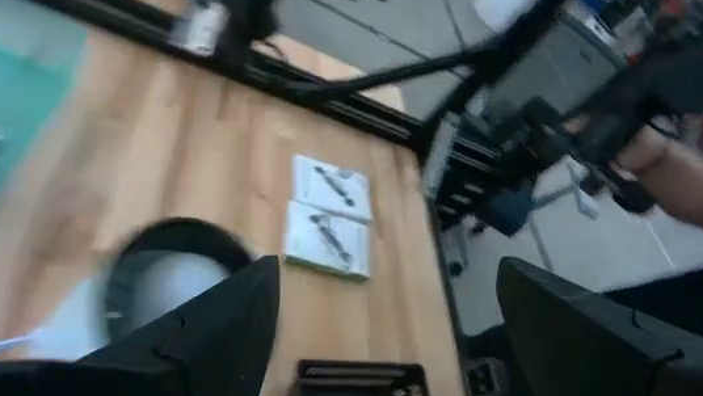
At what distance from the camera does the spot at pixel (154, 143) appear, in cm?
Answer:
51.0 centimetres.
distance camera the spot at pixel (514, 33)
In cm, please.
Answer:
61.6 centimetres.
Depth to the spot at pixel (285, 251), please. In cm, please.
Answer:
51.9 centimetres.
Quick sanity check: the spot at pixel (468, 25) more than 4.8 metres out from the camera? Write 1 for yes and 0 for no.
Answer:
0
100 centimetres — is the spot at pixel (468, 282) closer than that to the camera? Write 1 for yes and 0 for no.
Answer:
0
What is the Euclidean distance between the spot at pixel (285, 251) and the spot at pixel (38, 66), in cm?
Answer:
35.5 centimetres.
